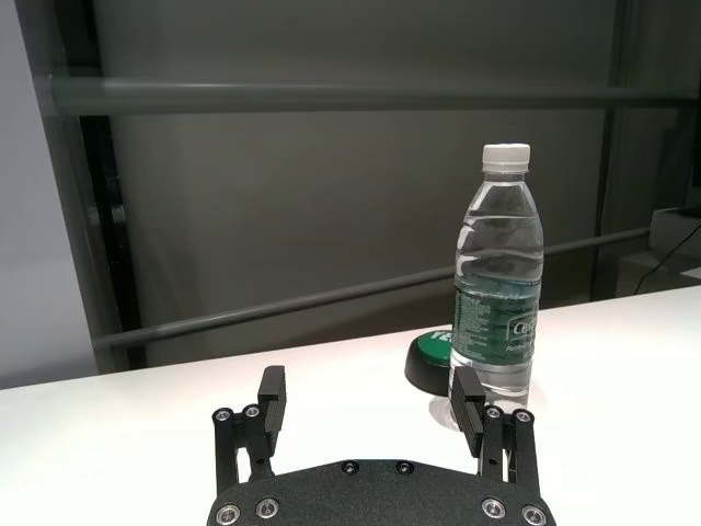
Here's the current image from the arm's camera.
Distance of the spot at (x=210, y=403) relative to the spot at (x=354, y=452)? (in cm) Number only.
14.9
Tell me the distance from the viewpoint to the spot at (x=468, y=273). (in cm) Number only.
31.8
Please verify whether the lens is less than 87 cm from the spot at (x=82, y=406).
Yes
